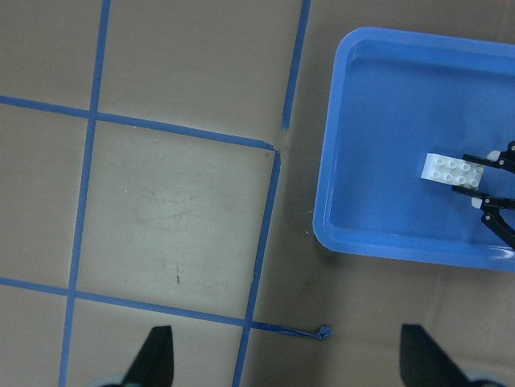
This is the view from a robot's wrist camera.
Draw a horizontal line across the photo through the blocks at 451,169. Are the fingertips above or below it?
Below

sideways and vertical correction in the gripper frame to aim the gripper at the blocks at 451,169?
22.1 cm right, 5.7 cm up

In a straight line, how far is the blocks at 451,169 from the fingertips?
37.8 cm

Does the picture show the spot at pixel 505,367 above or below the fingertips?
Below

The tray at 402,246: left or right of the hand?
Right

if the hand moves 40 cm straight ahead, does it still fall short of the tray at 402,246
No

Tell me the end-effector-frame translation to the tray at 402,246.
16.7 cm right, 3.9 cm down, 30.3 cm forward

